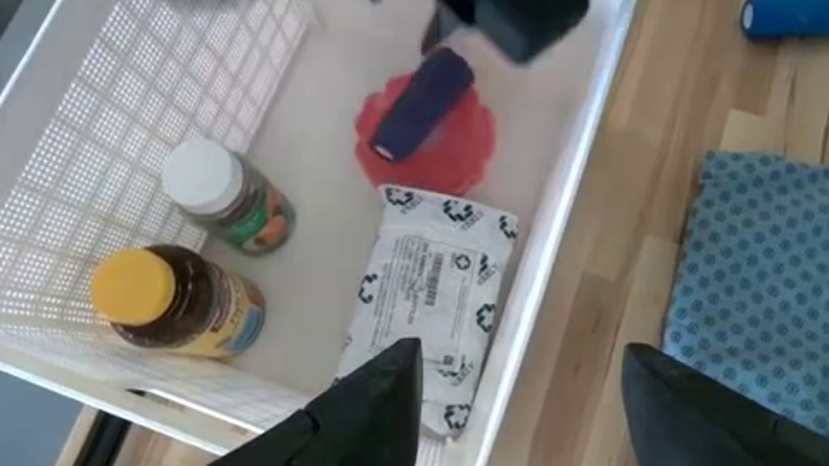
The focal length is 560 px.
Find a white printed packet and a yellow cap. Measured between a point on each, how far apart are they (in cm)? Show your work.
White printed packet: at (430, 306), depth: about 42.8 cm
Yellow cap: at (132, 287), depth: about 34.5 cm
Offset in the image plane: about 17.9 cm
Depth offset = 42.8 - 34.5 = 8.3 cm
Distance = sqrt(offset in the image plane^2 + depth offset^2) = sqrt(17.9^2 + 8.3^2) = 19.7 cm
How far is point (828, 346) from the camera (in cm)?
43.0
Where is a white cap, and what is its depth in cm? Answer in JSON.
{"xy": [228, 199], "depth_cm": 38.8}
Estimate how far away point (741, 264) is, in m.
0.46
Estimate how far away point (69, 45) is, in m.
0.31
